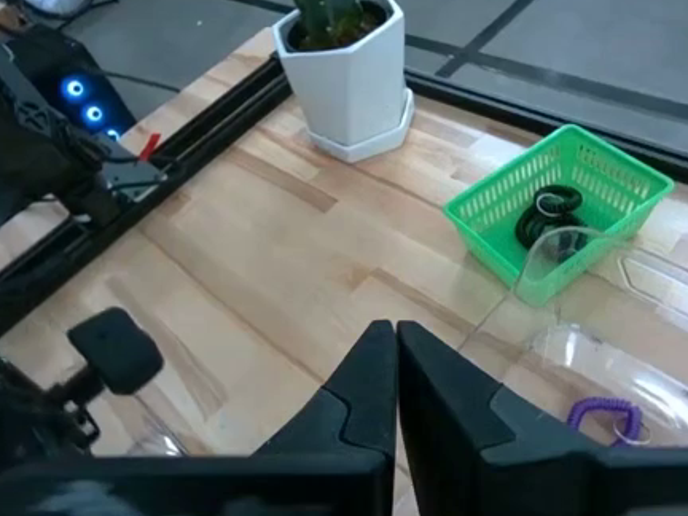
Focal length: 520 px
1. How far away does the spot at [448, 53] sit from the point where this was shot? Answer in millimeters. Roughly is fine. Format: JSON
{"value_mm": 2241}
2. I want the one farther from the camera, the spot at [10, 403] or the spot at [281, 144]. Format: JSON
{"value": "spot at [281, 144]"}
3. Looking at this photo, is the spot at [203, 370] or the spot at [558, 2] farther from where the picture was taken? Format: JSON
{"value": "spot at [558, 2]"}
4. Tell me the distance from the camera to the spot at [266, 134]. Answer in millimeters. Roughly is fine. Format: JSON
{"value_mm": 681}
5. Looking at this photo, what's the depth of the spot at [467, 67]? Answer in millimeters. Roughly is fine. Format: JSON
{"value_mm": 2144}
